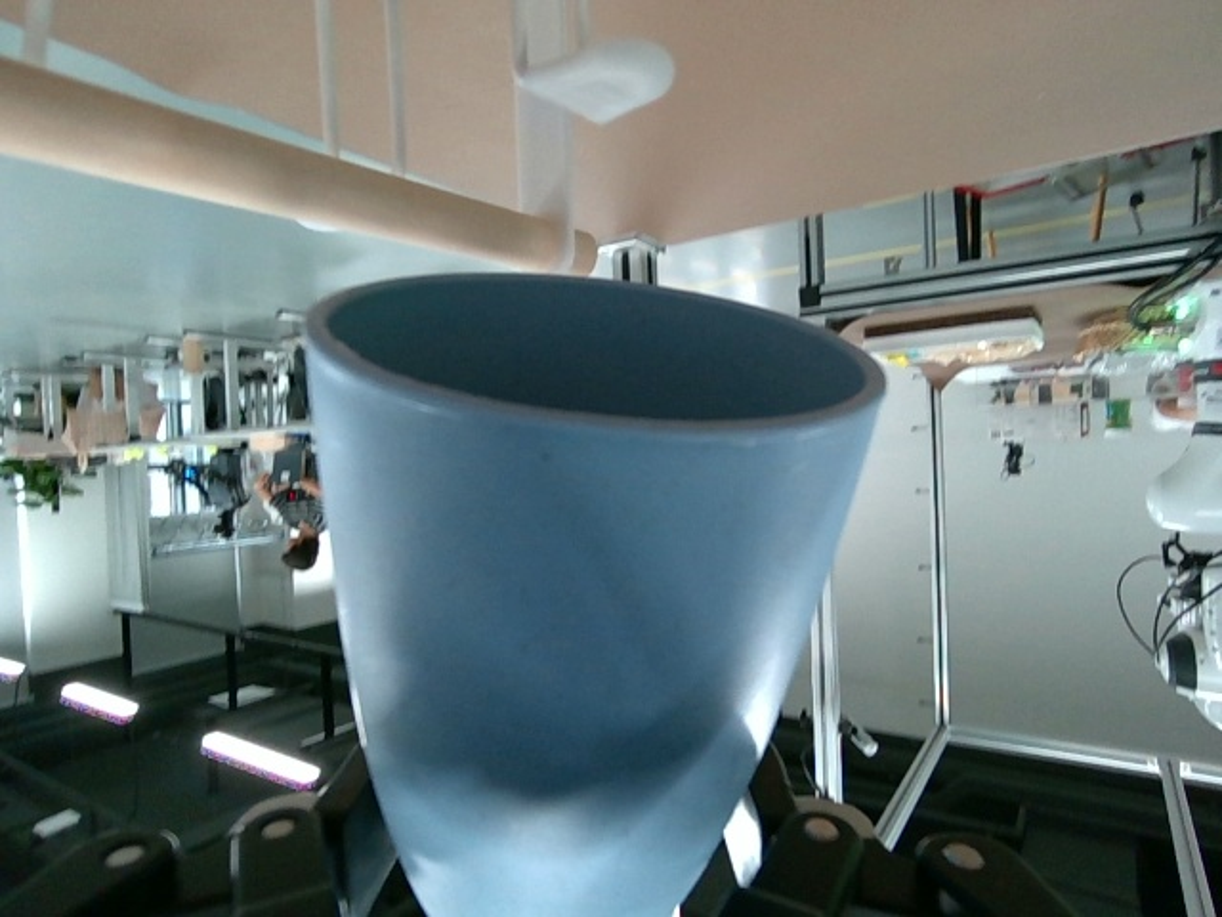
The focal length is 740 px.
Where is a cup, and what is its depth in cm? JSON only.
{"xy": [592, 478], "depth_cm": 7.4}
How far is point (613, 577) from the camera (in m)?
0.08
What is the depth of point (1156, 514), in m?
1.20
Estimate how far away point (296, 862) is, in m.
0.10
